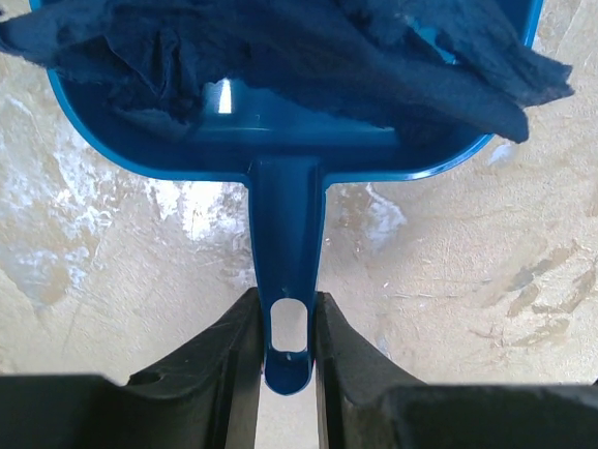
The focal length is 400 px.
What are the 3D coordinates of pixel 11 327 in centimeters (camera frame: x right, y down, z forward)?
(-12.2, 4.4, 17.3)

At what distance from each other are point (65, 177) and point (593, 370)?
0.831 feet

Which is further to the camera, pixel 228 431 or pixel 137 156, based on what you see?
pixel 137 156

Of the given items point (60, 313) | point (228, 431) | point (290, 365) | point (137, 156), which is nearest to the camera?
point (228, 431)

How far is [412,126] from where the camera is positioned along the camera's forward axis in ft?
0.367

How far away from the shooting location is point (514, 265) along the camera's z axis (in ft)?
0.531

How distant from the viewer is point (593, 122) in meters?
0.132

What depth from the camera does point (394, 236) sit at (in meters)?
0.154

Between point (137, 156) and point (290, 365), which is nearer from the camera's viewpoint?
point (137, 156)

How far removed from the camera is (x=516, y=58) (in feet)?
0.295

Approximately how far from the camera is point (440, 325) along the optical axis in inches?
7.01

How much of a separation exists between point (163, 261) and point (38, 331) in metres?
0.070

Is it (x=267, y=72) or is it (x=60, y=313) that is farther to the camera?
(x=60, y=313)

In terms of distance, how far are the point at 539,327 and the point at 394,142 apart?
127 mm

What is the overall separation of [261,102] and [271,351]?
8.0cm

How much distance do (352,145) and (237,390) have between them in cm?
7.2

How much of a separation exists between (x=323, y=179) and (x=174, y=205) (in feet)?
0.207

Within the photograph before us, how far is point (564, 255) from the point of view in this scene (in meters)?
0.160

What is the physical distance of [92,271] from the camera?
0.159 m

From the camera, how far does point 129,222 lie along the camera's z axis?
5.84 inches

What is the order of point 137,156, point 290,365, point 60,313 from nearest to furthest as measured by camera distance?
point 137,156 → point 290,365 → point 60,313

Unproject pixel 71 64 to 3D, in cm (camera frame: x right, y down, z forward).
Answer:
(-5.4, -3.8, 9.7)

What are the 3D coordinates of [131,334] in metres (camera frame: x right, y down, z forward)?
(-0.073, 0.048, 0.177)
